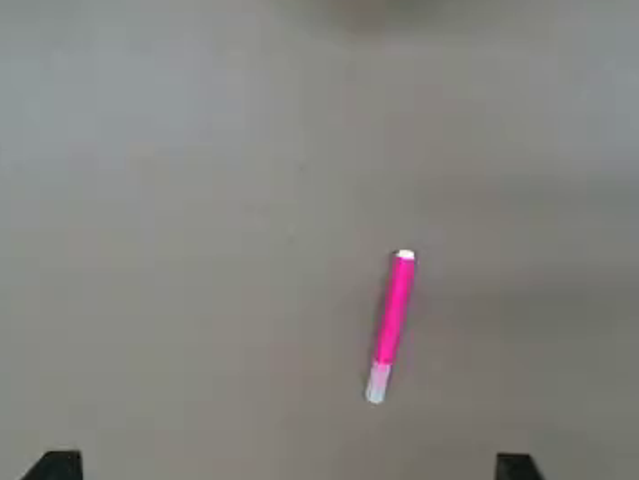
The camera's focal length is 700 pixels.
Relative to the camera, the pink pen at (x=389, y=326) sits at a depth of fifty-eight centimetres.
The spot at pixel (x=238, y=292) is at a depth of fifty-nine centimetres.
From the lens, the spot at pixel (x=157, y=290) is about fifty-nine centimetres away.
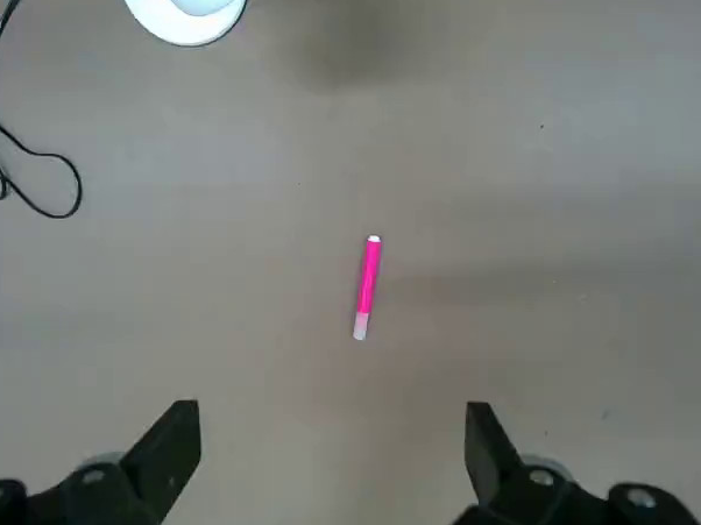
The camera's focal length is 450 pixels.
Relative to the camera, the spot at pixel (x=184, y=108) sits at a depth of fifty-three centimetres.
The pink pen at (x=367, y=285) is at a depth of fifty-six centimetres.
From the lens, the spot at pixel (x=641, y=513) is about eight centimetres away.
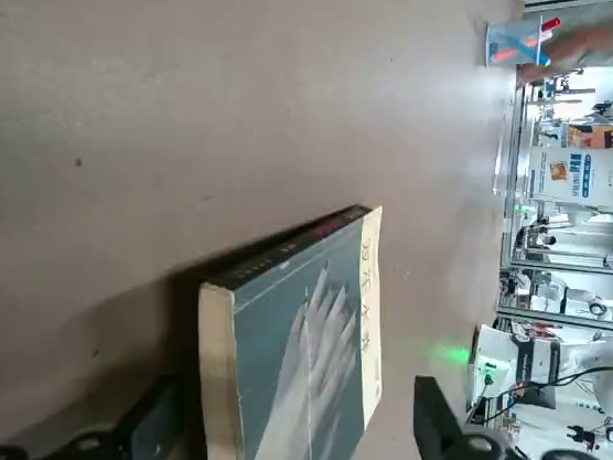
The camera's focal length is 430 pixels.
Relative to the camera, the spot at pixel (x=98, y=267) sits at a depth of fourteen centimetres.
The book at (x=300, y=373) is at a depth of twenty centimetres.
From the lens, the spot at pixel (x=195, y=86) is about seventeen centimetres away.
